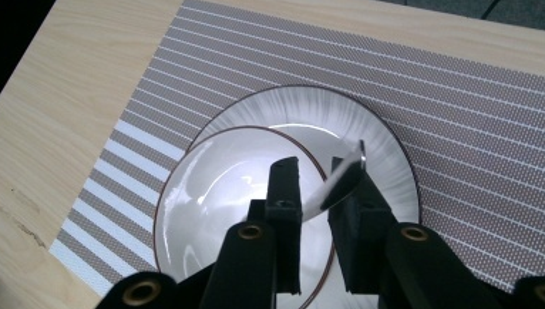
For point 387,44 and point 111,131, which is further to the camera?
point 111,131

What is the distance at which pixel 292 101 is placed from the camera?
239 mm

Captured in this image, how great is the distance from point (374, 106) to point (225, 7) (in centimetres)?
18.9

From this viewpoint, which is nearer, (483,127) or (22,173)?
(483,127)

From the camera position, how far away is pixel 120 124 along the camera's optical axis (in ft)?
1.075

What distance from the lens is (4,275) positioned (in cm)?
32.8

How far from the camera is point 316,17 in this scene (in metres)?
0.280

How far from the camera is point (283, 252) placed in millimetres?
79

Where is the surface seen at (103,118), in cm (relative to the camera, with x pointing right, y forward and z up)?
(-18.2, 33.8, 3.8)

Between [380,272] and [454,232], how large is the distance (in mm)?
155

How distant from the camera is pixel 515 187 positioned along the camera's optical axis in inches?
7.62

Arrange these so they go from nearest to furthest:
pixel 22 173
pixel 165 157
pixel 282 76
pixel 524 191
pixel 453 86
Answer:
pixel 524 191, pixel 453 86, pixel 282 76, pixel 165 157, pixel 22 173

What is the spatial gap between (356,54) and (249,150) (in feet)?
0.433

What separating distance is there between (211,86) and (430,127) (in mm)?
196

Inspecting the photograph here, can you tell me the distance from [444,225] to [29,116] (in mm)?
459

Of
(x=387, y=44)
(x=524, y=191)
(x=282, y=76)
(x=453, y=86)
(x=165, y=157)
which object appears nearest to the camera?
(x=524, y=191)

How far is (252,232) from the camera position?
0.242 ft

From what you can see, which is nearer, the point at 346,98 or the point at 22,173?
the point at 346,98

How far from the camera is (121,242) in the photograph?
288mm

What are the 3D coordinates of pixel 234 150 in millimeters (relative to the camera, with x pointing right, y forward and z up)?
(-24, 196, 3)

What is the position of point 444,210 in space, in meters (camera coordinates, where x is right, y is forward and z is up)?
(0.117, 0.204, -0.038)

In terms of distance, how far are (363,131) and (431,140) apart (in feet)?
0.167

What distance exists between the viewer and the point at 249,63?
291 mm
